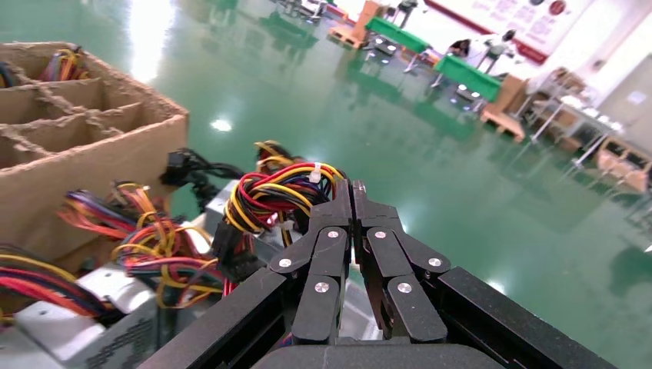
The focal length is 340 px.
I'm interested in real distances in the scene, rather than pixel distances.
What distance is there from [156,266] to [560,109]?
7720 mm

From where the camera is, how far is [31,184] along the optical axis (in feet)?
1.150

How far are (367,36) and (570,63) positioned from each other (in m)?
4.313

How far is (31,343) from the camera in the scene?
26.2cm

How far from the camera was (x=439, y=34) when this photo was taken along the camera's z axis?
22.719 feet

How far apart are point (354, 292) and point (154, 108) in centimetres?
45.4

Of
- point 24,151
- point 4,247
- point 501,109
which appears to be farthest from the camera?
point 501,109

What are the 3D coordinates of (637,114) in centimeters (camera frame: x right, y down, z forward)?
(610.9, -144.2, 657.8)

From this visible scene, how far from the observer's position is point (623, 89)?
660.2 centimetres

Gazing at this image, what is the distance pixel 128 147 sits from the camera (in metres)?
0.449

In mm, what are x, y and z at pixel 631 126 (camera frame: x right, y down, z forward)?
(6059, -1225, 6637)

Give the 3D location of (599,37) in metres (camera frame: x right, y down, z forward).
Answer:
(5.417, -3.011, 6.642)

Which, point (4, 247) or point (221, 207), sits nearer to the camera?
point (4, 247)

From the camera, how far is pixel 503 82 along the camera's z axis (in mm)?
6208

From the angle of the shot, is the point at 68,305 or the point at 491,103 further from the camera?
the point at 491,103

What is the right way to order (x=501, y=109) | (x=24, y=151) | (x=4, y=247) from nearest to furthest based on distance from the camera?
1. (x=4, y=247)
2. (x=24, y=151)
3. (x=501, y=109)

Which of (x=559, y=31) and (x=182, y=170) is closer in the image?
(x=182, y=170)

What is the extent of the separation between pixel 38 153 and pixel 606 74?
897.6cm

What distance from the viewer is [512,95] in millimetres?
6176

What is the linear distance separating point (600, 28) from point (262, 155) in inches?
346.88

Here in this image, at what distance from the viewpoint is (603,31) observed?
658.6cm

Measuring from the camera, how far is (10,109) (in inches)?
18.32

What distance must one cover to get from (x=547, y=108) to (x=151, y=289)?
798.4 centimetres
